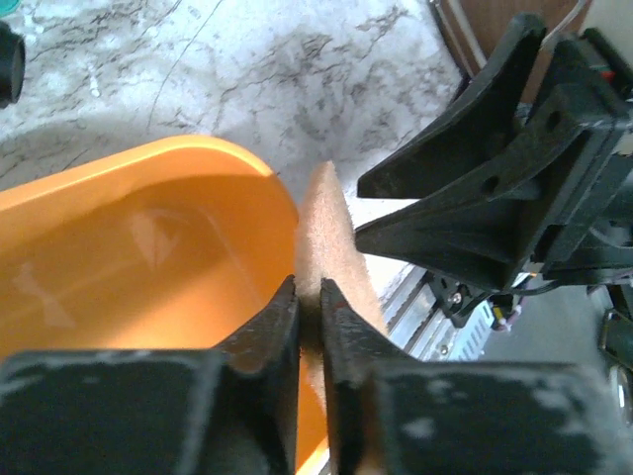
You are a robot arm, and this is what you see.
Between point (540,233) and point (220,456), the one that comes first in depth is point (220,456).
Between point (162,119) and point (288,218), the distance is 10.2 cm.
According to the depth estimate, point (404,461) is 2.9 cm from the camera.
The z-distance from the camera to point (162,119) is 23.0 cm.
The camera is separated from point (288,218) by 20.1 cm.
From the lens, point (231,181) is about 19.8 cm away.
